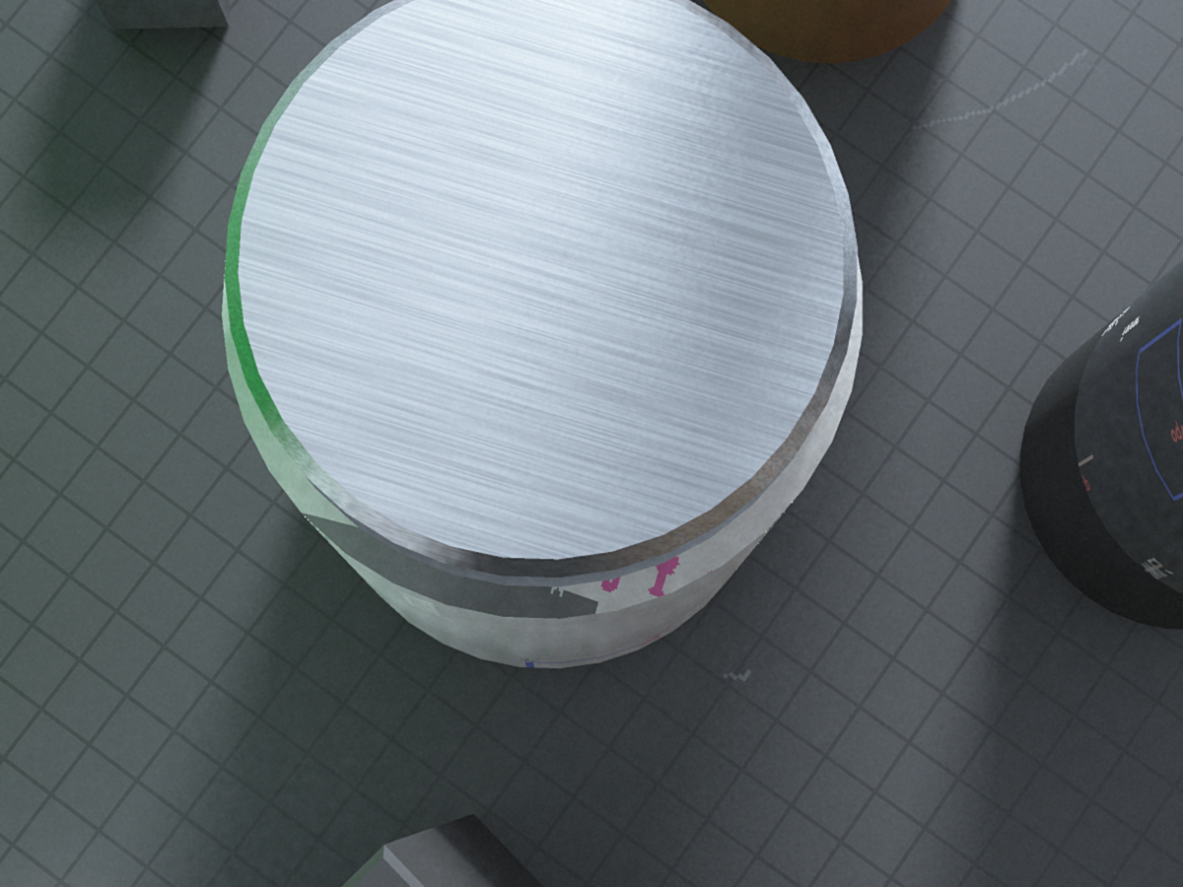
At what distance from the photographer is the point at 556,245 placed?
236 mm

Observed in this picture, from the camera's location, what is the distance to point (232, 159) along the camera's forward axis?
1.237 feet

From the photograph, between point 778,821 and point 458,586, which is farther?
point 778,821

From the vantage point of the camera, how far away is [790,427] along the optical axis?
0.764ft

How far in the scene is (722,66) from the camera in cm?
24.1

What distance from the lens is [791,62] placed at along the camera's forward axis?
38.2 centimetres

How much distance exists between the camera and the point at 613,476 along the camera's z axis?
0.232 meters

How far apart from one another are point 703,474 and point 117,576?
16.7cm

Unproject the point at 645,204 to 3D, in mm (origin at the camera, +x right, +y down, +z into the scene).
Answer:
(7, -29, 238)

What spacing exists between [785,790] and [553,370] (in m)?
0.149

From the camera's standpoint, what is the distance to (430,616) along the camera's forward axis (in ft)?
0.943

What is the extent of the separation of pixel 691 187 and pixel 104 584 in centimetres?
17.2

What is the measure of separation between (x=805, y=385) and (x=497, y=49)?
5.7 centimetres

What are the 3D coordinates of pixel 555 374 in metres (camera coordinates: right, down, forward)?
(-0.004, -0.008, 0.234)

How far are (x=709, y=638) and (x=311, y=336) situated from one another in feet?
0.487

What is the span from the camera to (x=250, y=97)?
0.379m

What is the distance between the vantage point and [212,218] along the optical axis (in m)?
0.375

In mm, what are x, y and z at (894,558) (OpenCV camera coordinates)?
(57, 22, 365)

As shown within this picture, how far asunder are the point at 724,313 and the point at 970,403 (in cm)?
14.7

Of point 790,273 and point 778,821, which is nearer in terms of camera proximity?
point 790,273
